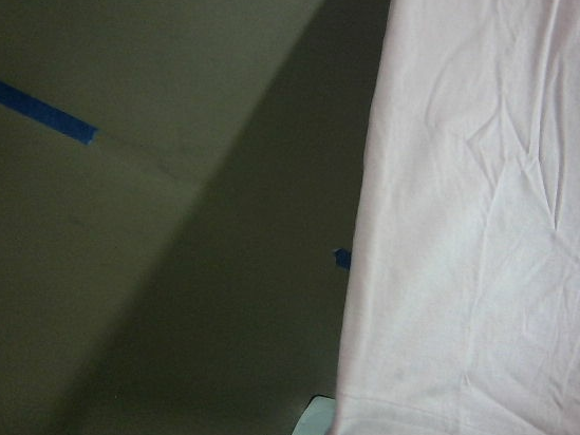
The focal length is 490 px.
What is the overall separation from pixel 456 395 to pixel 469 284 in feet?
0.205

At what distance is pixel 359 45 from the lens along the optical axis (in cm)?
26.6

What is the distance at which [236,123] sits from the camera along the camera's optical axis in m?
0.264

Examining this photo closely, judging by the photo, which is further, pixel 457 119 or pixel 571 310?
pixel 571 310

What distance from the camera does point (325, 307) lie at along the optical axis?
296 mm

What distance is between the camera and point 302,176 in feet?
0.907

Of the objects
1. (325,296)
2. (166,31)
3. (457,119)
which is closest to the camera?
(166,31)

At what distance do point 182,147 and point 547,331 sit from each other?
24.8 cm

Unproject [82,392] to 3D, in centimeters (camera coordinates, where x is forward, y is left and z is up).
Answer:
(28.1, 11.7, -9.9)

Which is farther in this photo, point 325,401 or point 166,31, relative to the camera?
point 325,401

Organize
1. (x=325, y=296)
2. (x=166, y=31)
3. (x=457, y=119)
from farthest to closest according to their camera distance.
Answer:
(x=325, y=296), (x=457, y=119), (x=166, y=31)

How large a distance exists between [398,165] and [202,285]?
12.8 centimetres

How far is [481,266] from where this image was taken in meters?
0.288

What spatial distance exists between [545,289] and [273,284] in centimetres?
16.9

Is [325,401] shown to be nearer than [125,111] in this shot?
No

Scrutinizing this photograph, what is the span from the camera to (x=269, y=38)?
0.258 metres

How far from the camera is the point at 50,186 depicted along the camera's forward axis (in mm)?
256

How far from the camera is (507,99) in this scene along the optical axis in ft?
0.926

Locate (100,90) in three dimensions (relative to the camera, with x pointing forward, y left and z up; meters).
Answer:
(0.250, 0.096, 0.065)

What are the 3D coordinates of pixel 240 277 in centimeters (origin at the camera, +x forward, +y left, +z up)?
(28.4, 2.9, -3.4)

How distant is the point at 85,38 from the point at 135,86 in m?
0.032

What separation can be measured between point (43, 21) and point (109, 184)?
0.085 metres

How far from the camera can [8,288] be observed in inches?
10.34
